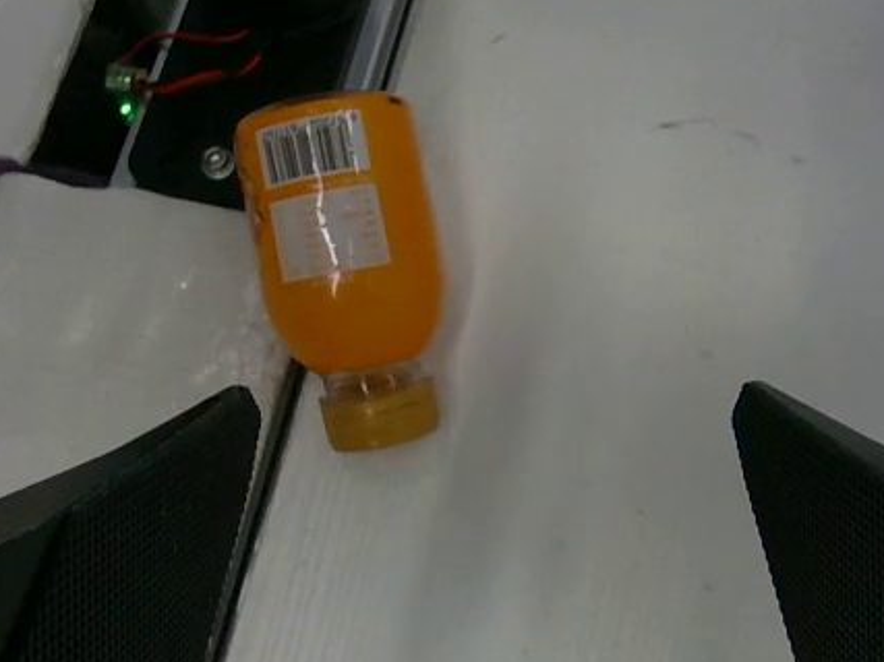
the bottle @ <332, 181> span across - 5.8 centimeters
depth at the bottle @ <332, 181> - 26.1 centimeters
